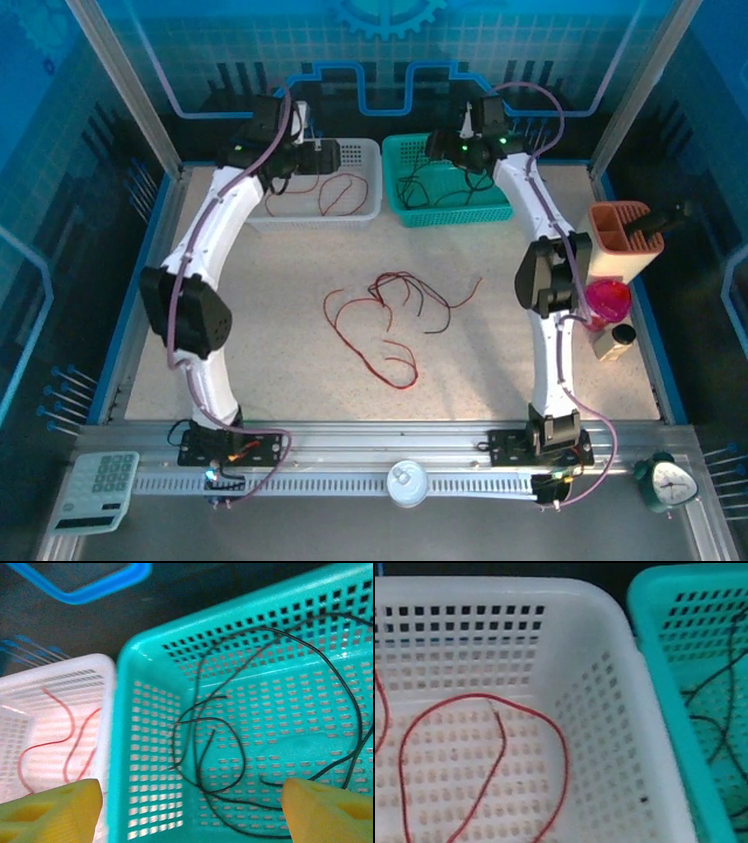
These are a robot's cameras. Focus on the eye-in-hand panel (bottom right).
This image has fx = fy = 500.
> Check if pixel (704,592) is closer to camera than pixel (429,608).
no
> Check if pixel (691,717) is closer to camera than pixel (422,780).
no
> Check if pixel (468,678) is closer to camera than the white basket at pixel (613,775).
no
